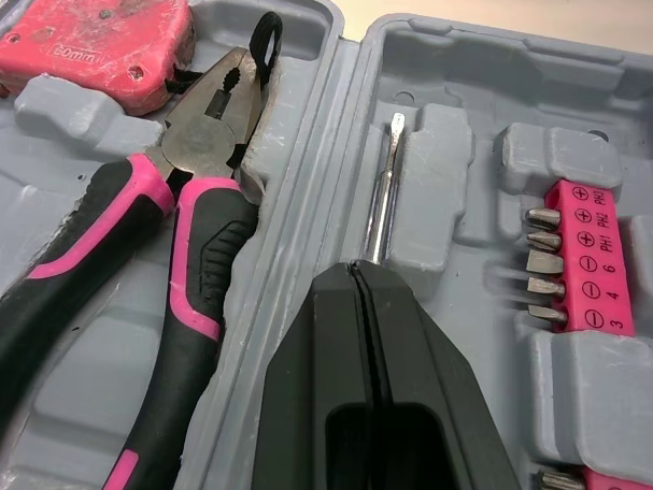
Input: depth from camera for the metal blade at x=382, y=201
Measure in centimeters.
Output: Somewhere near 12.0 cm.
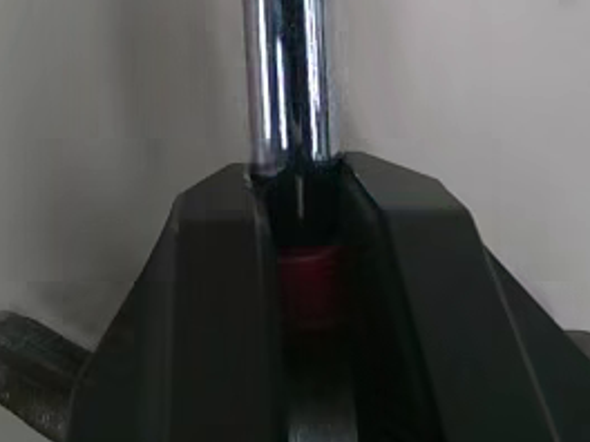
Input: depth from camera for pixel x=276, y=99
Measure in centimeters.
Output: Somewhere near 9.1 cm.
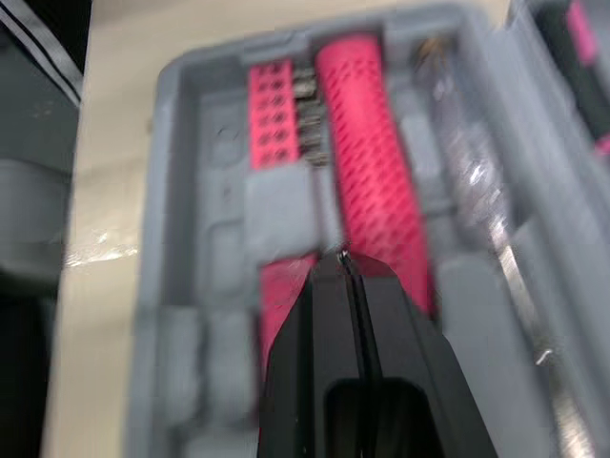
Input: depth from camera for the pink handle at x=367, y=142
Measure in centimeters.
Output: Somewhere near 11.5 cm.
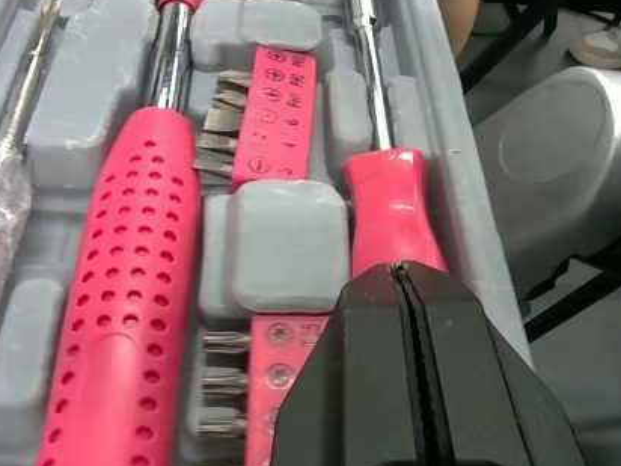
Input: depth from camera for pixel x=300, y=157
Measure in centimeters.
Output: Somewhere near 12.3 cm.
